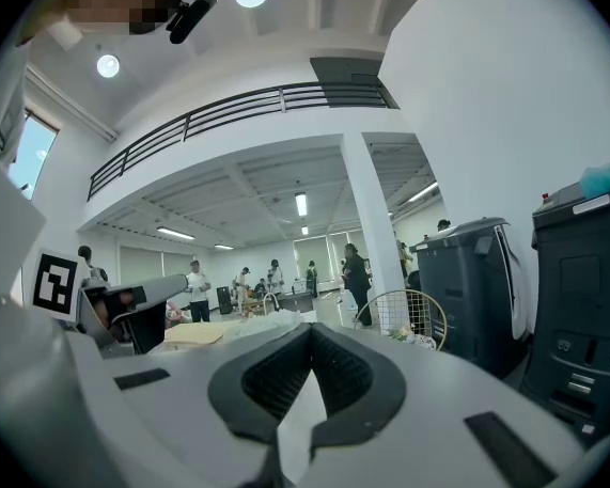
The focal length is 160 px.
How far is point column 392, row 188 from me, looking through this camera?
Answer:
3.82 metres
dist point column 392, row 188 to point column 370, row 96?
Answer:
2.49 metres
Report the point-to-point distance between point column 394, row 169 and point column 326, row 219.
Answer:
2.41 metres
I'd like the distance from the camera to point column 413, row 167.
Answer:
2.82 metres
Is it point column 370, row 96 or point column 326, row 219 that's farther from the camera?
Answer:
point column 326, row 219
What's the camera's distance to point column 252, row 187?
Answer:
2.75 metres
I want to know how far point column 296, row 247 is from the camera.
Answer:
4.91 metres
